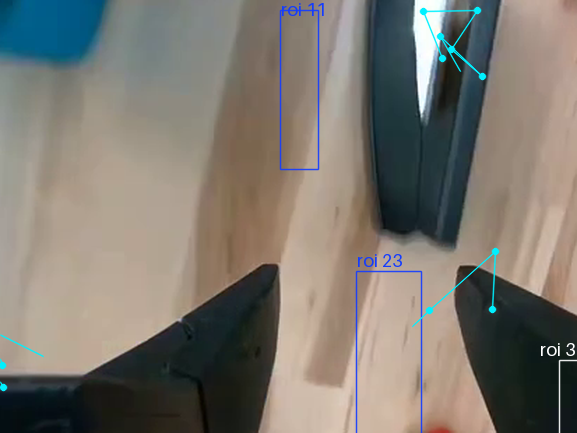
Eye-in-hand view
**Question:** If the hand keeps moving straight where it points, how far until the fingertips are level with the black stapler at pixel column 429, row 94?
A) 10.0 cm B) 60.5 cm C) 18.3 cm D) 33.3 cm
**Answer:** A) 10.0 cm

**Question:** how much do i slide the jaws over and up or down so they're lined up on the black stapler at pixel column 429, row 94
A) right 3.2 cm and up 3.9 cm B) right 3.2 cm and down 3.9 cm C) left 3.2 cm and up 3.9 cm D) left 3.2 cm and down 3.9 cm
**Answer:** A) right 3.2 cm and up 3.9 cm

